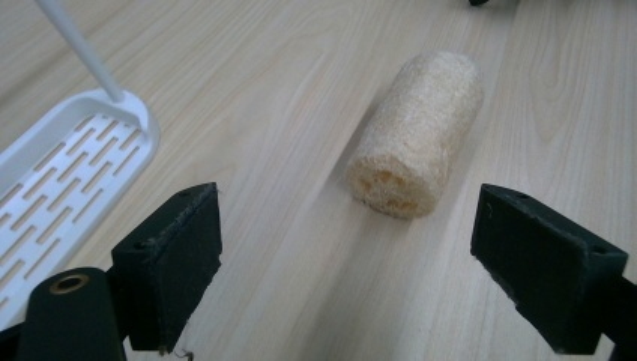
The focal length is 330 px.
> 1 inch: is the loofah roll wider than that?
Yes
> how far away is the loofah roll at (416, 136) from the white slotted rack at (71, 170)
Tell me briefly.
They're about 8 inches apart.
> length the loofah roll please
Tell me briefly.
It's about 4 inches long.
